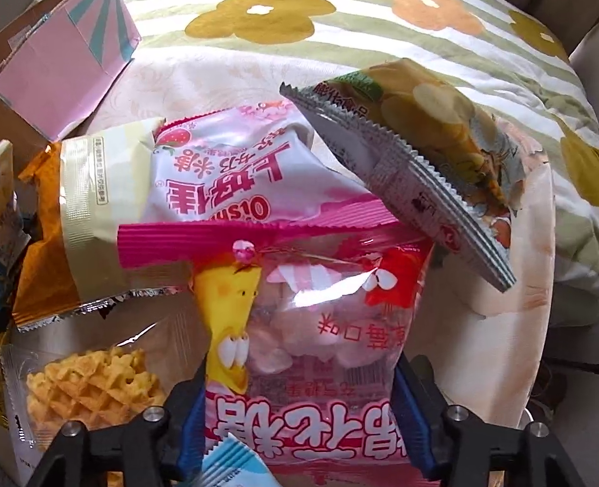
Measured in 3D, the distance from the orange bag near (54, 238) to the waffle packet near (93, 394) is 8 centimeters.
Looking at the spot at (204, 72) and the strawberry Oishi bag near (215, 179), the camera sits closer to the strawberry Oishi bag near (215, 179).
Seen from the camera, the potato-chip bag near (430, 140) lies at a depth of 10 centimeters.
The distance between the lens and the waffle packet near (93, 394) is 11 centimeters.
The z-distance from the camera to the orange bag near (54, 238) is 10 centimeters.
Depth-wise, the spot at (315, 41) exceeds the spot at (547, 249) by 33 centimeters.
